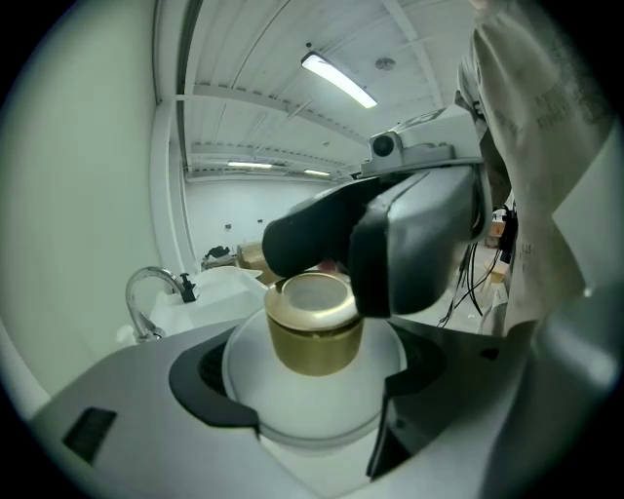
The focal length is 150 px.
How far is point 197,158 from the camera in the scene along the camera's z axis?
2705 mm

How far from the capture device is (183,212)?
2.369m

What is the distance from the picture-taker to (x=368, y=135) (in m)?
3.046

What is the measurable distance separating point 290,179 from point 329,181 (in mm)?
1814

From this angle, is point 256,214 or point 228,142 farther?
point 256,214

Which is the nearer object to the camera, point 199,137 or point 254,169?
point 199,137

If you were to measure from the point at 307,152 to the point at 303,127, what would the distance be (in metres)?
1.442

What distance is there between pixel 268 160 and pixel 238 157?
3.480ft

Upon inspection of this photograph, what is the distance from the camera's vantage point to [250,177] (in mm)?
4369

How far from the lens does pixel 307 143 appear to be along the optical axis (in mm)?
3392

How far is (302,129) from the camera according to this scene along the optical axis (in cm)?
264.9

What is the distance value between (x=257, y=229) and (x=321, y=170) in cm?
326.0

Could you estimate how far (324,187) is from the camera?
619.7 centimetres

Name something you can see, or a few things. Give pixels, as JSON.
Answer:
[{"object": "white bottle", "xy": [312, 403]}]

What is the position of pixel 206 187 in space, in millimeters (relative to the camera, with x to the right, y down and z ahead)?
(-3210, -1846, 3760)

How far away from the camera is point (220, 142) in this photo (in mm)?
2532

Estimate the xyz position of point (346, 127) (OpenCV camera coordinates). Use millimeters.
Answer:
(773, -2648, 2645)

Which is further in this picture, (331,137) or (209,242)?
(209,242)
